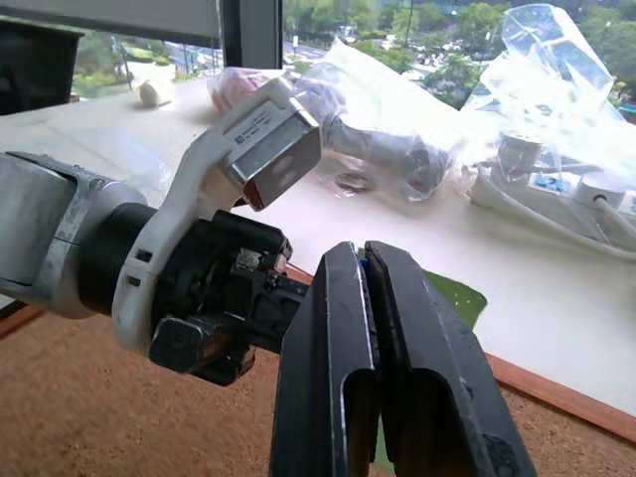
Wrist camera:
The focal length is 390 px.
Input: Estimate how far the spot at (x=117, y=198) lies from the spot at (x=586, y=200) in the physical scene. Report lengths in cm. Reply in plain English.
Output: The vector from the spot at (x=586, y=200) to the spot at (x=117, y=198) has a length of 34.1 cm.
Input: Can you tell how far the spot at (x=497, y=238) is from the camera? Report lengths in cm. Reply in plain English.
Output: From where the picture was taken, the spot at (x=497, y=238) is about 35.3 cm away.
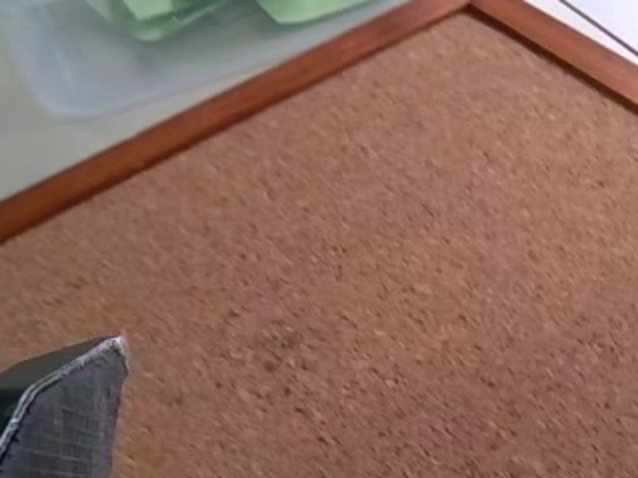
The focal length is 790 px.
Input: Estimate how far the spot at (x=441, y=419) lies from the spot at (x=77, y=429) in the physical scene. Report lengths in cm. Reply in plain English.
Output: The vector from the spot at (x=77, y=429) to the spot at (x=441, y=419) has a length of 13.7 cm.
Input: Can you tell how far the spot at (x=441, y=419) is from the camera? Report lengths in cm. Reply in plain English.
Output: From where the picture was taken, the spot at (x=441, y=419) is about 20.3 cm away.
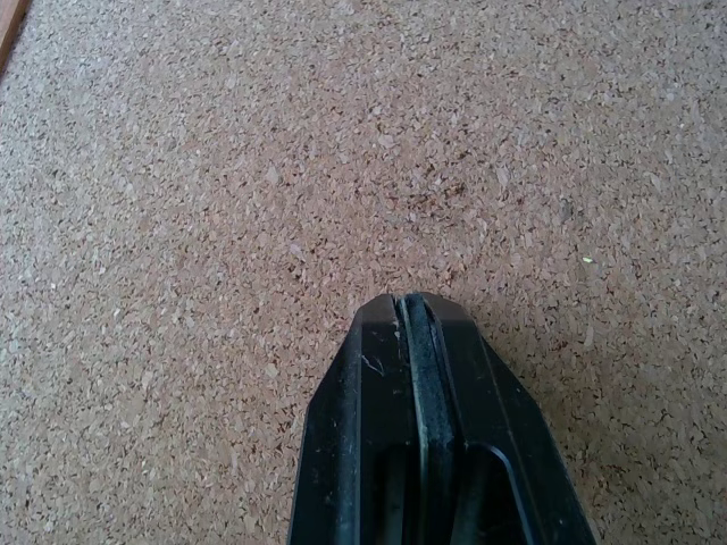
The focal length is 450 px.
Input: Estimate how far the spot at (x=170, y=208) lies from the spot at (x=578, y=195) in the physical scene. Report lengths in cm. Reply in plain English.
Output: The vector from the spot at (x=578, y=195) to the spot at (x=170, y=208) has a length of 11.0 cm.
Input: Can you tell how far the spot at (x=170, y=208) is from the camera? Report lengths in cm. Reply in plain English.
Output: From where the picture was taken, the spot at (x=170, y=208) is about 12.9 cm away.
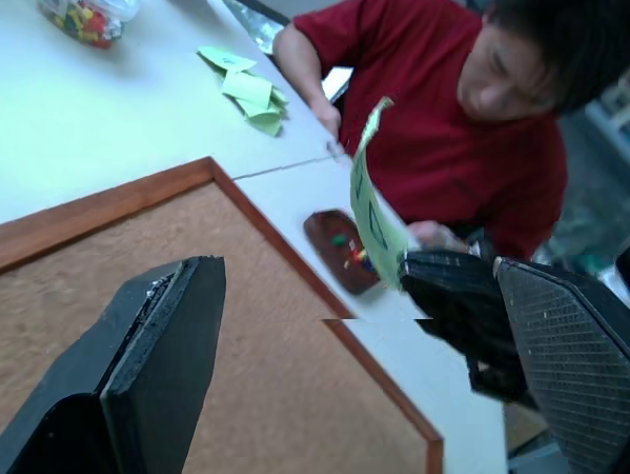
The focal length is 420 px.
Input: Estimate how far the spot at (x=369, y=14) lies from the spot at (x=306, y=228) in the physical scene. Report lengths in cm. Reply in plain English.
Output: The vector from the spot at (x=306, y=228) to the spot at (x=369, y=14) has a length of 56.7 cm.
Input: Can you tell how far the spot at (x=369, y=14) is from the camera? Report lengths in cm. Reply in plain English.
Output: From where the picture was taken, the spot at (x=369, y=14) is about 76.0 cm away.
